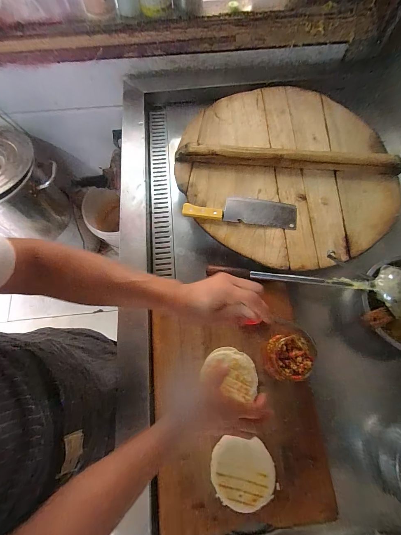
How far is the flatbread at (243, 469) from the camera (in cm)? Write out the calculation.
Endpoints: (243, 438), (243, 513)
True size ≈ 13.4 cm
Size in the image = 513 - 438 = 75 px
Focal length ≈ 250 px
Distance from the camera = focal length × true size / size in the image = 250 × 13.4 / 75 = 44.7 cm
